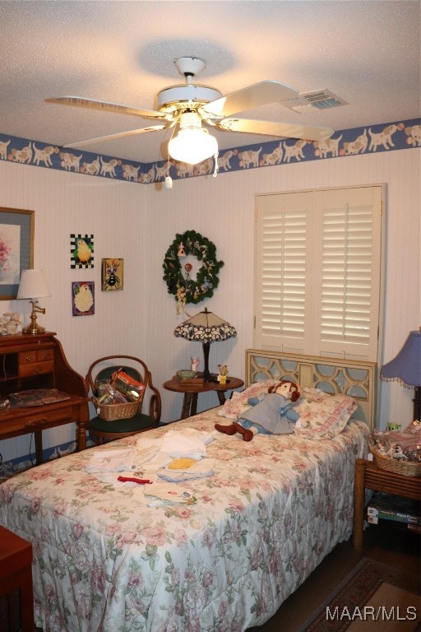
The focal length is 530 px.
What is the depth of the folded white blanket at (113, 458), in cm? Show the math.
Endpoints: (86, 464), (134, 459)
Real size ≈ 25.1 cm
Apparent size = √((134 − 86)² + (464 − 459)²) = 48 px
Depth = focal length × real size / apparent size = 530 × 25.1 / 48 = 277.1 cm
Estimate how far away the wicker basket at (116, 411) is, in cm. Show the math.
Endpoints: (97, 411), (140, 407)
Real size ≈ 34.5 cm
Apparent size = √((140 − 97)² + (411 − 407)²) = 43 px
Depth = focal length × real size / apparent size = 530 × 34.5 / 43 = 425.2 cm
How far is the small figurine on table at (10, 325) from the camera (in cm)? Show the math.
Endpoints: (10, 312), (10, 335)
Real size ≈ 16.4 cm
Apparent size = 335 − 312 = 23 px
Depth = focal length × real size / apparent size = 530 × 16.4 / 23 = 377.9 cm
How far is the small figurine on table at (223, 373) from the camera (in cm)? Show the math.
Endpoints: (223, 365), (222, 384)
Real size ≈ 15.5 cm
Apparent size = √((223 − 222)² + (384 − 365)²) = 19 px
Depth = focal length × real size / apparent size = 530 × 15.5 / 19 = 432.4 cm
